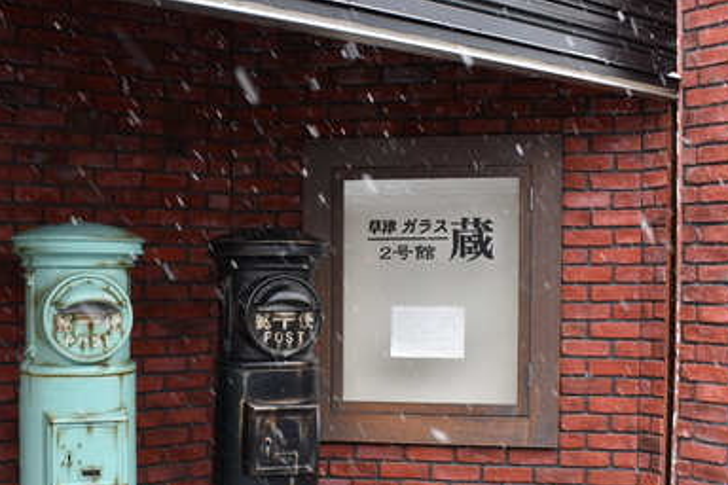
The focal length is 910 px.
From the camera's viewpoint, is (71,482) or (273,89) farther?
(273,89)

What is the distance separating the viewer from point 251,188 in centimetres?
482

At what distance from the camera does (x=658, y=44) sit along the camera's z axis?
4.65 meters

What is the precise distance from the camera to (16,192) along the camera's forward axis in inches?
162

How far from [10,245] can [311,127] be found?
1.65 metres

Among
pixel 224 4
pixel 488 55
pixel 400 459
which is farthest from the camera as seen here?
pixel 400 459

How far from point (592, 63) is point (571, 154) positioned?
1.73ft

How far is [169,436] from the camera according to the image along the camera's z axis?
455cm

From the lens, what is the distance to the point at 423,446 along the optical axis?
4683 mm

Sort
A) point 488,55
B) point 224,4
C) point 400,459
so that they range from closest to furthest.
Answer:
point 224,4 → point 488,55 → point 400,459

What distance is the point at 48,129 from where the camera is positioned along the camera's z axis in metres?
4.23

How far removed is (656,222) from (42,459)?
3049 mm

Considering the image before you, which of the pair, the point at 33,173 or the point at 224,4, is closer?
the point at 224,4

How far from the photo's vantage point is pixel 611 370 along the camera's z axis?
4603mm

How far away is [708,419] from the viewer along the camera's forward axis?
14.2 feet

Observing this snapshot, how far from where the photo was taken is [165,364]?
4542mm

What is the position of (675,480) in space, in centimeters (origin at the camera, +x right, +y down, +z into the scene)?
(147, 113, 442)

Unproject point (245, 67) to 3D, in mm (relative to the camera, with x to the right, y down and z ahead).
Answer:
(-632, -927, 4870)

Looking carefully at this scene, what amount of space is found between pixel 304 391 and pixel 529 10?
193cm

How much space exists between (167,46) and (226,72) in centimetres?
34

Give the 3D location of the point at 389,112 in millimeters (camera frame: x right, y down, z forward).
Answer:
(123, -661, 4780)

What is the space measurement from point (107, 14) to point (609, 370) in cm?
303

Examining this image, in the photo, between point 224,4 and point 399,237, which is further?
point 399,237
